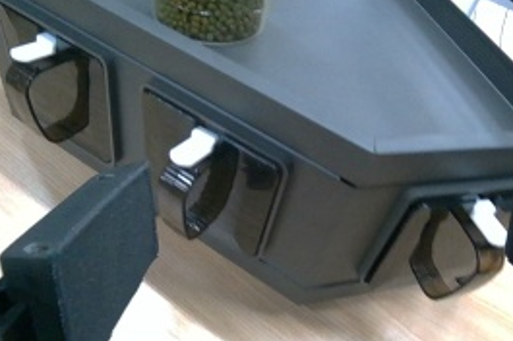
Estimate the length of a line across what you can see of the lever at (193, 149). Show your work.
True size ~ 2.3 cm
Opposite edges: (175, 166), (211, 134)
Apparent size = sqrt((211 - 175)**2 + (166 - 134)**2) = 48 px
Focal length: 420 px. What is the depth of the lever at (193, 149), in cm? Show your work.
Depth = focal length * true size / apparent size = 420 * 2.3 / 48 = 20.1 cm
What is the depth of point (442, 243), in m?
0.217
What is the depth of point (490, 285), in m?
0.314
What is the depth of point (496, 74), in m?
0.258
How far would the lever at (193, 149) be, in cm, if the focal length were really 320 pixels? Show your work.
Depth = focal length * true size / apparent size = 320 * 2.3 / 48 = 15.3 cm
